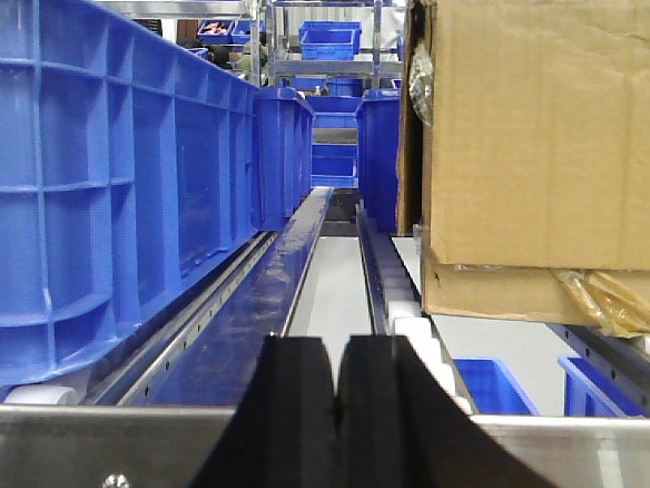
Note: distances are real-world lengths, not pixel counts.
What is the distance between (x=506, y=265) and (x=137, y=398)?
0.710ft

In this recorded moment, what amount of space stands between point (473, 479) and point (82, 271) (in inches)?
9.19

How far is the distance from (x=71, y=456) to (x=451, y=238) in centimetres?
22.1

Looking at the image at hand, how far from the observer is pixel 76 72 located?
23.3cm

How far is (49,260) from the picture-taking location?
24.2cm

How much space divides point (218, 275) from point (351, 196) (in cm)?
65.3

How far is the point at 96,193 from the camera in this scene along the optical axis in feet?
0.859

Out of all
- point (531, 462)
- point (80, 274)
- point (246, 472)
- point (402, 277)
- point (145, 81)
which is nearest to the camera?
point (246, 472)

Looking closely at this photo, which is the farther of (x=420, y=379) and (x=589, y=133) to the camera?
(x=589, y=133)

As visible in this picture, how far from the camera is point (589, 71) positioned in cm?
29.9

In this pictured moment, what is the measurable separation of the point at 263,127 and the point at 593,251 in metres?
0.411

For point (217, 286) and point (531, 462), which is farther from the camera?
point (217, 286)

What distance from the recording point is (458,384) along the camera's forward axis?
0.919 ft

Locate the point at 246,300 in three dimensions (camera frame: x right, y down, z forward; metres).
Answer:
(-0.048, 0.034, 0.336)

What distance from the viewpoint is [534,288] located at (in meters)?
0.329

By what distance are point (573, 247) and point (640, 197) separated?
0.045 m

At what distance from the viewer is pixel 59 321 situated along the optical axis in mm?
244

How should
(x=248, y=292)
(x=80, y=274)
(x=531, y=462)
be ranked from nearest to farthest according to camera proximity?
(x=531, y=462)
(x=80, y=274)
(x=248, y=292)

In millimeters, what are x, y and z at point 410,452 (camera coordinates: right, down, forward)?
(12, 29, 78)

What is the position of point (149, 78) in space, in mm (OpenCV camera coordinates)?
(-99, -93, 306)

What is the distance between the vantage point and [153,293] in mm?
330

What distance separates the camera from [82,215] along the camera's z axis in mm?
257
